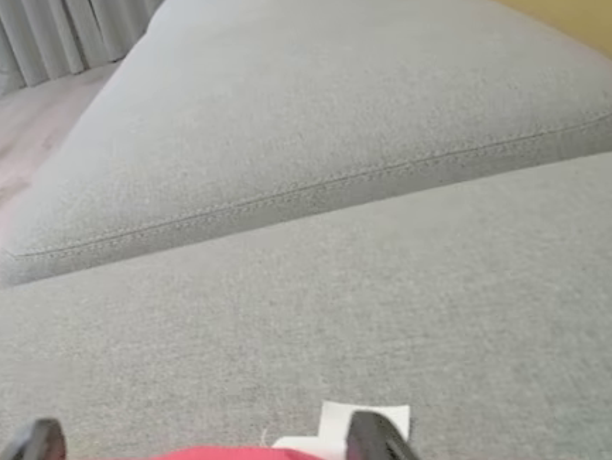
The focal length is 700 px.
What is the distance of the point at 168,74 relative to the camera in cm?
86.1

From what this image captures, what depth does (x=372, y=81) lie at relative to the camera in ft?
2.091

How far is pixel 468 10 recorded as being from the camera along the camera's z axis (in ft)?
2.687

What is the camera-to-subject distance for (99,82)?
3.151m

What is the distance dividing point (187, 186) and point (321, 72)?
19.4cm

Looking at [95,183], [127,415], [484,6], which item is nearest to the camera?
[127,415]

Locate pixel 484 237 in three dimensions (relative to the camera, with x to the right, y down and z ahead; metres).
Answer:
(0.072, 0.004, 0.306)

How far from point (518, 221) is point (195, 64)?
0.611 metres

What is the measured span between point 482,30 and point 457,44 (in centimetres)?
5.4

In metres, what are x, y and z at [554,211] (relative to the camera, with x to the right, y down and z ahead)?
(0.103, -0.006, 0.320)

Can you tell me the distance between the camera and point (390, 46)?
2.383ft

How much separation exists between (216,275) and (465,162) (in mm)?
272

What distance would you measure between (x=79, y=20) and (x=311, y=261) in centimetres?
351.2

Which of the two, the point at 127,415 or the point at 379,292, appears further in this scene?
the point at 379,292

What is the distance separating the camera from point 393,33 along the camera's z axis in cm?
77.0

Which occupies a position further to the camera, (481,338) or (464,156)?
(464,156)

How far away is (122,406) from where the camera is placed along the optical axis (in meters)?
0.232

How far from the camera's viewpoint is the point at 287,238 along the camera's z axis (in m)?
0.354

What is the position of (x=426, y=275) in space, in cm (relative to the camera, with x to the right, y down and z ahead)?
(4.6, 1.8, 28.1)

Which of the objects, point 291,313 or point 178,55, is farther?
point 178,55

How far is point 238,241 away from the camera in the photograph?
14.49 inches

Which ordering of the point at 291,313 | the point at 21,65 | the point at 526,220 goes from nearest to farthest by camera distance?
the point at 291,313 → the point at 526,220 → the point at 21,65

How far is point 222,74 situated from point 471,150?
32.1cm
